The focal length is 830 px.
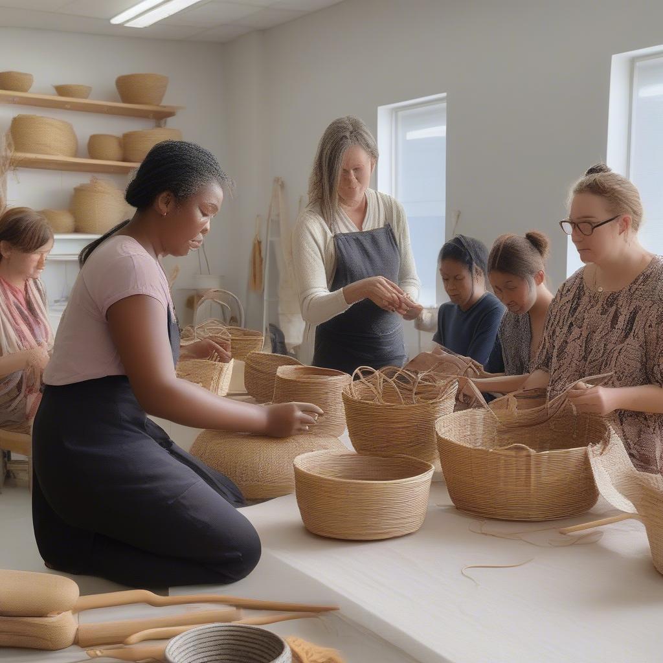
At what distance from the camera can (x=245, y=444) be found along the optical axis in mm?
2391

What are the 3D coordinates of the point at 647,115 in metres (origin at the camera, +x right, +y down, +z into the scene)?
(1.60, -1.10, 4.23)

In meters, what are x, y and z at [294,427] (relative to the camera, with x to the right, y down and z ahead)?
(-0.09, 0.23, 1.98)

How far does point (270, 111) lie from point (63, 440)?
5.57 m

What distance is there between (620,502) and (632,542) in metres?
0.09

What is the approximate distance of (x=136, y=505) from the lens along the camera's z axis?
180cm

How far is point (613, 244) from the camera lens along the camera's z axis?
2.13 meters

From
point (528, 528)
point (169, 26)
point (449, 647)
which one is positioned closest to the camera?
point (449, 647)

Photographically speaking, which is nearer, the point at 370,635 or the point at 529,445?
the point at 370,635

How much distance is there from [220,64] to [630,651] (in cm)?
686

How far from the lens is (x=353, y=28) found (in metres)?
5.93

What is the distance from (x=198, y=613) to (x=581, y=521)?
913mm

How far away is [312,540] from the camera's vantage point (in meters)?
1.89

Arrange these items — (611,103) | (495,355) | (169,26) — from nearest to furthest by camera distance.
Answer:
(495,355) < (611,103) < (169,26)

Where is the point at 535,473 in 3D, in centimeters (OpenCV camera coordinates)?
(46, 32, 188)

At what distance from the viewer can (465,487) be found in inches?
76.9

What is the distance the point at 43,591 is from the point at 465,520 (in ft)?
3.14

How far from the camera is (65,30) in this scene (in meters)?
6.57

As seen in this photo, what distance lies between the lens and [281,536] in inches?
75.7

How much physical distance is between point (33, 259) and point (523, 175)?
2662mm

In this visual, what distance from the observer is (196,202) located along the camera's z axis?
1.90m

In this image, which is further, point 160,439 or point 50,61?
point 50,61
